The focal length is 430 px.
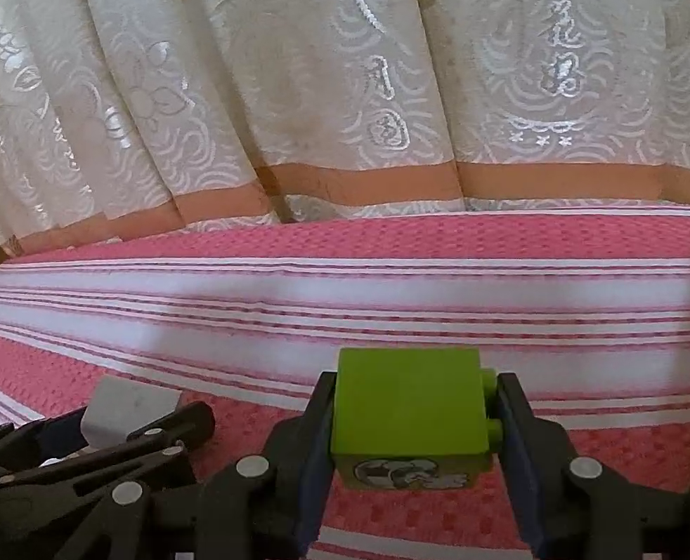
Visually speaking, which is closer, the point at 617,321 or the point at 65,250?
the point at 617,321

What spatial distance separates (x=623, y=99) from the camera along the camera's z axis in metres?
0.22

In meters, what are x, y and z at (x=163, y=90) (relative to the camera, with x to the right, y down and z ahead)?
(-0.141, -0.138, 0.281)

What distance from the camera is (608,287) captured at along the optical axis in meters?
0.21

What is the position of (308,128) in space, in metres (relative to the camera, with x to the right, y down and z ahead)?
(-0.029, -0.111, 0.304)

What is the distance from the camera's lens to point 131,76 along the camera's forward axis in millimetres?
273

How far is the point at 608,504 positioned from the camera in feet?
0.19

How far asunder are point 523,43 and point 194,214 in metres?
0.29

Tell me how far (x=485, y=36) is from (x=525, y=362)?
0.20 m

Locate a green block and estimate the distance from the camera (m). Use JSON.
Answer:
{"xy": [411, 408], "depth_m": 0.101}

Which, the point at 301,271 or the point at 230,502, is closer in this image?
the point at 230,502

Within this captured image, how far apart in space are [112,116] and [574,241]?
0.37m

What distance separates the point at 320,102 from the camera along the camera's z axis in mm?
283

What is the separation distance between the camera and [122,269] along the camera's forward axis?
14.13 inches

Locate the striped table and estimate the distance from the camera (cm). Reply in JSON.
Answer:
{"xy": [341, 281], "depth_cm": 27.0}

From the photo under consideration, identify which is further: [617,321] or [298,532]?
[617,321]

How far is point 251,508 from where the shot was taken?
0.07 meters

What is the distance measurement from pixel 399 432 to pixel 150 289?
278 mm

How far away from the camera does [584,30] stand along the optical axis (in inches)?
7.90
